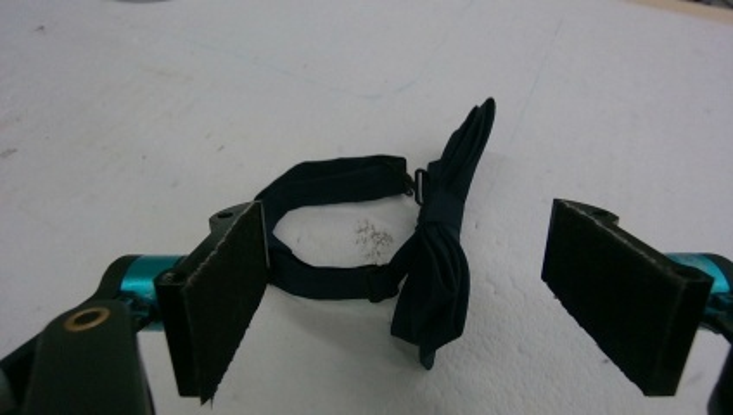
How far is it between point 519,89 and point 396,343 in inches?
7.17

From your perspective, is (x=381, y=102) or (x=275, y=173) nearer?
(x=275, y=173)

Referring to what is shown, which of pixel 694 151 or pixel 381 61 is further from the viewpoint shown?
pixel 381 61

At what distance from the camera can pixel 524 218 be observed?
18.7cm

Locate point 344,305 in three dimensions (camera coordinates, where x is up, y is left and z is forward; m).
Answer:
(-0.043, 0.009, 0.164)

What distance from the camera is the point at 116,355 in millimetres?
51

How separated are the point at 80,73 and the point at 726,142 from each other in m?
0.416

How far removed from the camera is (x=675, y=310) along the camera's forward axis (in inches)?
2.58

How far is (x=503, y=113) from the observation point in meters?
0.231

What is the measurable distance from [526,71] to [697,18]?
0.157m

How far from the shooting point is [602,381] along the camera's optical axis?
5.69 inches

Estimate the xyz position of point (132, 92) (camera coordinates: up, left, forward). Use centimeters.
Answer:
(7.7, 15.7, 25.1)

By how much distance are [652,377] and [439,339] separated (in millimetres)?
61

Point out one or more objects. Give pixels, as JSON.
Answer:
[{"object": "dark bow tie", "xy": [431, 260]}]

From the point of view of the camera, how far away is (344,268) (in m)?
0.149

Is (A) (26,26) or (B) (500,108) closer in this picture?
(B) (500,108)

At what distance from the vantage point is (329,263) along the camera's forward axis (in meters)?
0.176

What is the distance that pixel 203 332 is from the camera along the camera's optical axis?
0.068 metres
